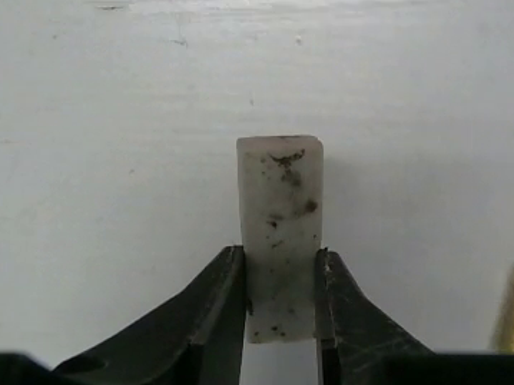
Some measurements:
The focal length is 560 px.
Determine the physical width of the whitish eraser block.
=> 1.9 cm
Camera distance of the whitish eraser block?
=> It's roughly 13.2 cm from the lens.
